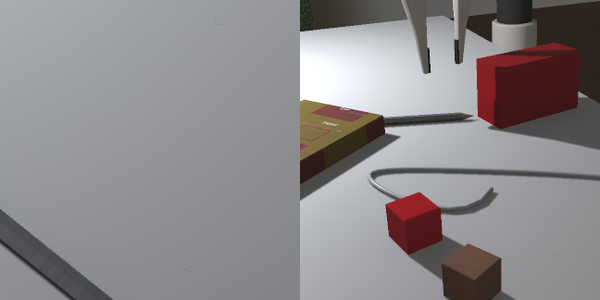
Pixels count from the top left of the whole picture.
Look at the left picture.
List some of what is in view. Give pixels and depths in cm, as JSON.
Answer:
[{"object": "pencil", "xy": [42, 259], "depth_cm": 18.3}]

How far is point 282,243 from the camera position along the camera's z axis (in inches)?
7.69

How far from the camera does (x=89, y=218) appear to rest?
0.631ft

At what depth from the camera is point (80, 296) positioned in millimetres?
183

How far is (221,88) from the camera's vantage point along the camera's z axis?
193 mm

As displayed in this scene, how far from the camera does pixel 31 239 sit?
185 mm

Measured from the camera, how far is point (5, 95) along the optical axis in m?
0.19
